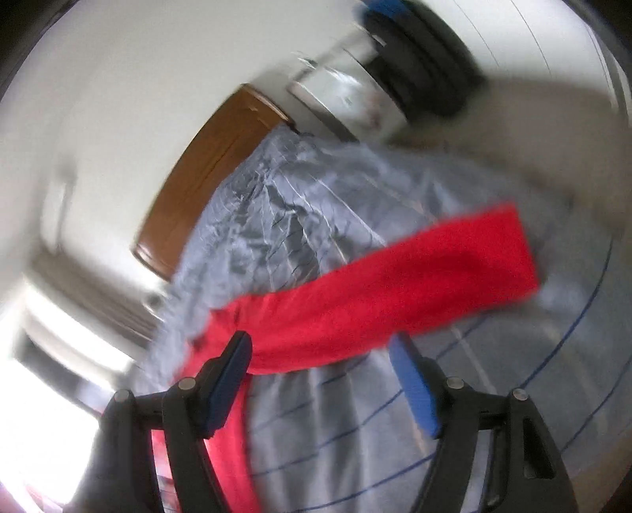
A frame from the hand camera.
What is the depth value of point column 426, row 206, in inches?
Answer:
About 7.6 in.
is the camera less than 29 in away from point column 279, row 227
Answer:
Yep.
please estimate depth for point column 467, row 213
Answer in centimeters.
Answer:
About 15.2 cm.
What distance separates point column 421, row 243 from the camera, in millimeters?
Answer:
About 176 mm.
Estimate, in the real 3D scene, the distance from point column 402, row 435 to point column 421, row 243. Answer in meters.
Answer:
About 0.137 m.
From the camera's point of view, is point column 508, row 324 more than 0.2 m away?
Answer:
Nope.
